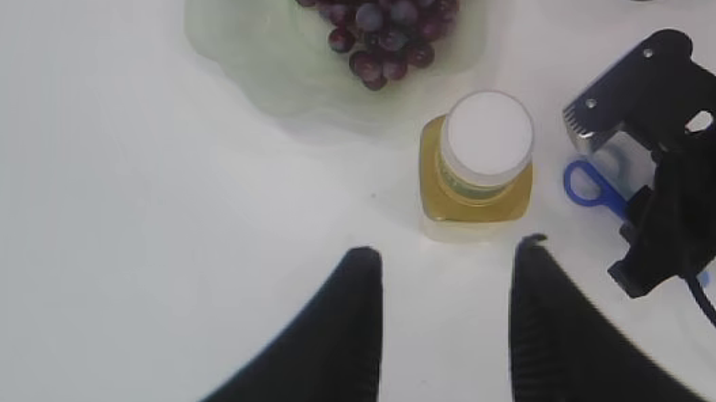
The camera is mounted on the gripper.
the grape at x=370, y=18 distance (gripper tips) = 33.2 cm.
the bottle left or right of hand = Right.
TCP to the bottle along tool axis = 15.5 cm.
